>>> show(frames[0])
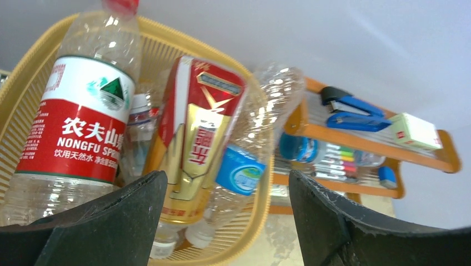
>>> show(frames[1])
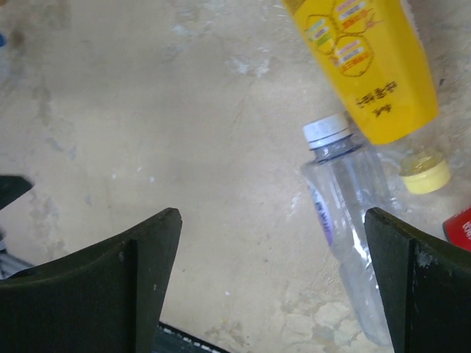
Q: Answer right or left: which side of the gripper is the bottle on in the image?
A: Right
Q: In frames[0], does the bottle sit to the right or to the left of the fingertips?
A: Left
